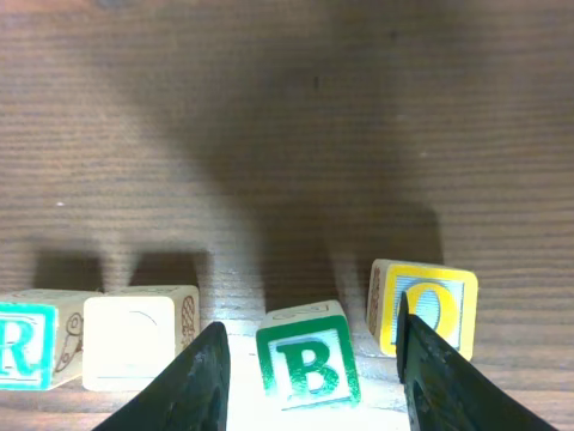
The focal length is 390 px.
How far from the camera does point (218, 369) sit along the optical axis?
85 millimetres

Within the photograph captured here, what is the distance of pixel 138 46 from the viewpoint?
16.6 cm

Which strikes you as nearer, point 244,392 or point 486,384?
point 486,384

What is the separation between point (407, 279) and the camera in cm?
12.5

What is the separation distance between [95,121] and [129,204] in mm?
38

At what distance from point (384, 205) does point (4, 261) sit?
0.515 feet

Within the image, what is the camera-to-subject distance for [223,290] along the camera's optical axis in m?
0.157

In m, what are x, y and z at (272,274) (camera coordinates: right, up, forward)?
(-0.006, -0.024, 0.157)

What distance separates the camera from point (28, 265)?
0.534 ft

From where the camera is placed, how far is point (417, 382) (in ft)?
0.264

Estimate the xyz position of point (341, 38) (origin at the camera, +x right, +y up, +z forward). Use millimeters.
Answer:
(23, 74, 161)

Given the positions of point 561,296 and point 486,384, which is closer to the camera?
point 486,384

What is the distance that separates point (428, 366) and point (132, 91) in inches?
6.02

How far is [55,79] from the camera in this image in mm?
167

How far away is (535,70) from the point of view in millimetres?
155

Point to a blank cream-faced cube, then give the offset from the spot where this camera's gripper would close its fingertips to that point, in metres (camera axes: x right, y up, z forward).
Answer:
[138,340], offset (-0.053, -0.006, 0.033)

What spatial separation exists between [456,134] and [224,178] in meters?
0.097
